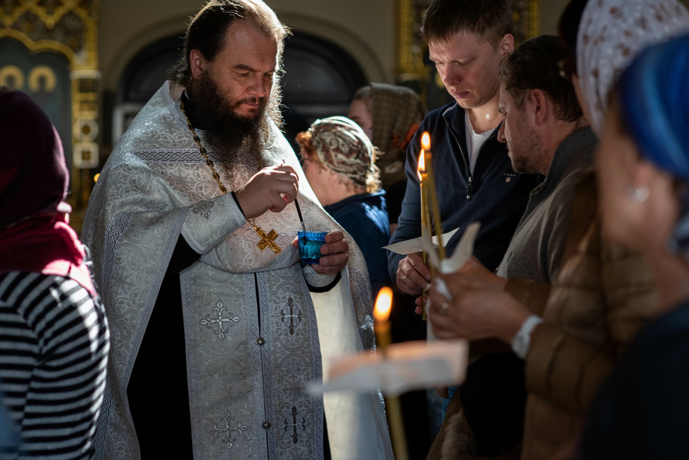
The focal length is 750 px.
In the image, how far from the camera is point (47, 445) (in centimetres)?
158

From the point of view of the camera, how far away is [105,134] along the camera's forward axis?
27.1 ft

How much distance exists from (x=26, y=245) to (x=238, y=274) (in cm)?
98

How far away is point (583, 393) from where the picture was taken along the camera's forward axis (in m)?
1.23

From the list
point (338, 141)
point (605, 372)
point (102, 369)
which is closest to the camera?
point (605, 372)

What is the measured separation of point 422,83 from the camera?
328 inches

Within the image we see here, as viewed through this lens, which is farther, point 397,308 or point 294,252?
point 397,308

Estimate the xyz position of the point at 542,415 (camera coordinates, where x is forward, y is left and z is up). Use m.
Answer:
(1.35, -0.35, -0.33)

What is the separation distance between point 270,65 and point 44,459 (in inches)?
63.2

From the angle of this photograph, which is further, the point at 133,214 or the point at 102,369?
the point at 133,214

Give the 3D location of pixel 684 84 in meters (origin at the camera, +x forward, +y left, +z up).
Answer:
(0.92, -0.41, 0.18)

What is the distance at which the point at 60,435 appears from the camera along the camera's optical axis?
159cm

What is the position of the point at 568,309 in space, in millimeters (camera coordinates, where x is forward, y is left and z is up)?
(1336, -398, -141)

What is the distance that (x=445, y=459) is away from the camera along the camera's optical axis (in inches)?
70.9

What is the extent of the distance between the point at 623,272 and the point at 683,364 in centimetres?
35

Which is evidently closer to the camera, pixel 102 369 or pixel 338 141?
pixel 102 369

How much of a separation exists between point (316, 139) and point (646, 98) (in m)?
2.63

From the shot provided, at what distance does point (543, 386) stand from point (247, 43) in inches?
71.2

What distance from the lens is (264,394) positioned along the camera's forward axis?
2512mm

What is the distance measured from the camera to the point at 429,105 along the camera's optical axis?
8344 millimetres

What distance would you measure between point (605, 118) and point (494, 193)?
1448 mm

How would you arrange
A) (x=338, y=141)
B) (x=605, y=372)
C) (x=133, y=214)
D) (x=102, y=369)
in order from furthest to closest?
(x=338, y=141), (x=133, y=214), (x=102, y=369), (x=605, y=372)

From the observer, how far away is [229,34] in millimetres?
2701
